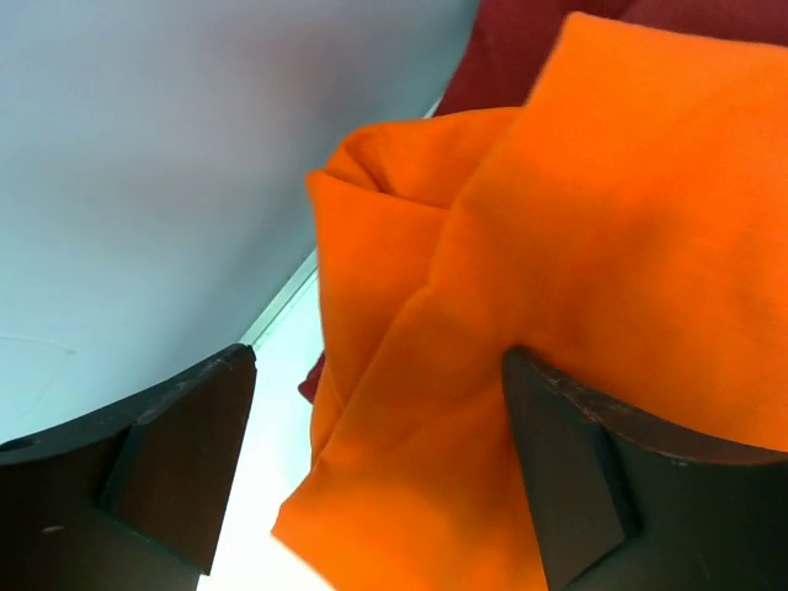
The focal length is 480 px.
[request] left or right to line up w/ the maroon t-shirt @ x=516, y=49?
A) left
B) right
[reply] B
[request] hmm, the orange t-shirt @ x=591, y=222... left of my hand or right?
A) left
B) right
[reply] B
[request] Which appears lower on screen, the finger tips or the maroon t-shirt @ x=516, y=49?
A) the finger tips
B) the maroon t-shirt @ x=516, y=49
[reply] A
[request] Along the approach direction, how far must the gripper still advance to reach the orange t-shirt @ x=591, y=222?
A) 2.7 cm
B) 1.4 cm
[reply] B
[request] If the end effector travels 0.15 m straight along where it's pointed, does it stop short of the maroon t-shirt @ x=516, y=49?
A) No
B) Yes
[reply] A
